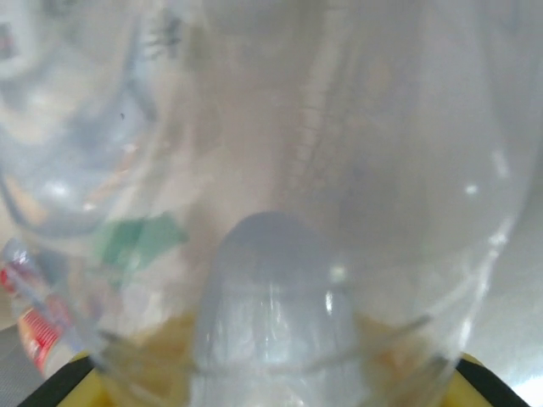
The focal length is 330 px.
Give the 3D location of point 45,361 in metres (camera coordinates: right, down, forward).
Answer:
(-0.158, 0.112, 0.233)

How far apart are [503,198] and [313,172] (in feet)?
0.186

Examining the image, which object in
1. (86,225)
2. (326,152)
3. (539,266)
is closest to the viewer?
(539,266)

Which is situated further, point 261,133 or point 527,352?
point 261,133

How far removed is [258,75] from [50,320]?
0.794 ft

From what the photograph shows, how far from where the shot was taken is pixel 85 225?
23.3cm

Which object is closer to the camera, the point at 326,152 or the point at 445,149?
the point at 445,149

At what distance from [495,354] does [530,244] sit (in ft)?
0.121

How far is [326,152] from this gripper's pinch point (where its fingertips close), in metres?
0.057

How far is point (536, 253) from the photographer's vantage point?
84mm

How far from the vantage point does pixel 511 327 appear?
0.305 feet

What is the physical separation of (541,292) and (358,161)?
6.0 cm

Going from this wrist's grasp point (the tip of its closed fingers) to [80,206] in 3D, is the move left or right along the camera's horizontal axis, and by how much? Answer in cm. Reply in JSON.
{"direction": "left", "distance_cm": 13.6}

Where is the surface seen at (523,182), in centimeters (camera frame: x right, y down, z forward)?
(6.3, -0.5, 8.2)

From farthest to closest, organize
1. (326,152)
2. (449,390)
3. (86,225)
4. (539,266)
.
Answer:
(86,225) → (326,152) → (539,266) → (449,390)

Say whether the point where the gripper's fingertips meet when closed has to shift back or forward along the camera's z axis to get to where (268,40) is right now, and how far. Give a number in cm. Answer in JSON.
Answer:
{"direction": "forward", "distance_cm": 1.9}

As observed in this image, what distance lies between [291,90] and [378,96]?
3.1cm

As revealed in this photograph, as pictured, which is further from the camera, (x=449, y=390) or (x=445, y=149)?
(x=445, y=149)

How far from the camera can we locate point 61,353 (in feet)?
0.767

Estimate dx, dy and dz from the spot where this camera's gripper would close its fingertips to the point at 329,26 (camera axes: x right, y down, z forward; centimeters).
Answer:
(1.6, -8.6, 0.5)

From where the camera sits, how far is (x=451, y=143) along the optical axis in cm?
8.9

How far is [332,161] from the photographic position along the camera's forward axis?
0.112m

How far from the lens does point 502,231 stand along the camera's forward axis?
0.088 m

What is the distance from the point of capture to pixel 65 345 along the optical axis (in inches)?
9.19

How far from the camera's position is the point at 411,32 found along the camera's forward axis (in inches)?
3.42

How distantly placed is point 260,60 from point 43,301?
25.5 centimetres

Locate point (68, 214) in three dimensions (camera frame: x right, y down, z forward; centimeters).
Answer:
(-14.7, 0.8, 24.1)
